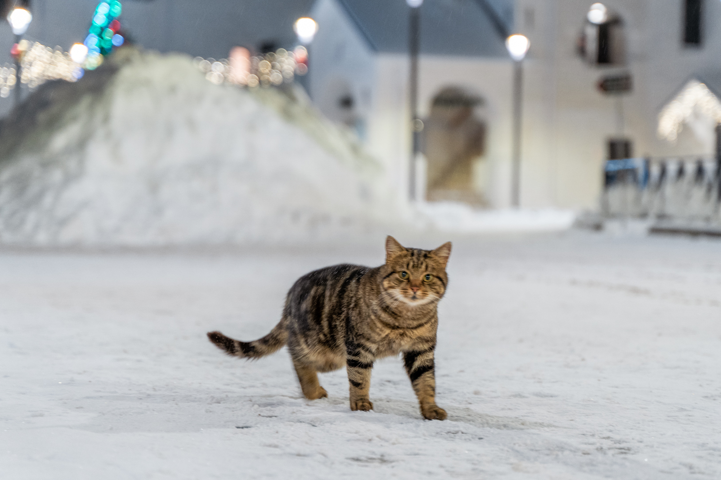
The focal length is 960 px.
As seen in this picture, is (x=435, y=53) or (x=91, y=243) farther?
(x=435, y=53)

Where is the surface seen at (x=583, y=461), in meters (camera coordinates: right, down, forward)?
(0.92, 0.92, 3.93)

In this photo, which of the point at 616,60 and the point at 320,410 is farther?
the point at 616,60

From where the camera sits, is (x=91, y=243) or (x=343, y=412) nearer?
(x=343, y=412)

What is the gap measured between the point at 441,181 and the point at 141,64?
698 inches

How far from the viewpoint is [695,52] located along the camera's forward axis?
33.6 metres

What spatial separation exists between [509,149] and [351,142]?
41.6ft

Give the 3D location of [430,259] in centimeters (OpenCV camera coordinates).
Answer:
(33, 9, 446)

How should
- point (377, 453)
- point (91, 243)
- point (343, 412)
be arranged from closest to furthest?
point (377, 453) < point (343, 412) < point (91, 243)

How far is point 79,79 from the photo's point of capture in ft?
69.4

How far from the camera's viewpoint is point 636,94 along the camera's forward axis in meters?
35.7

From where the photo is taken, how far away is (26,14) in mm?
26228

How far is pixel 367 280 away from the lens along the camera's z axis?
4625 mm

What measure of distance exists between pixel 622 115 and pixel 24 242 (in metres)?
25.1

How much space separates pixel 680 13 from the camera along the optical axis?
1333 inches

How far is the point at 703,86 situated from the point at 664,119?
2.58m

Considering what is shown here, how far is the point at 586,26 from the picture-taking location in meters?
35.6

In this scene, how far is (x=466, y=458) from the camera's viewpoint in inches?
156

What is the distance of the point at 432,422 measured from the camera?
179 inches

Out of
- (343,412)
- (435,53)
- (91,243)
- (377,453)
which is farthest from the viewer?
(435,53)

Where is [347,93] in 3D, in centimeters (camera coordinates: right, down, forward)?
(-51, -560, 3662)

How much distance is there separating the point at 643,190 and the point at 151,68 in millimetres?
10886

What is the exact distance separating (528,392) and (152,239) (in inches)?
492
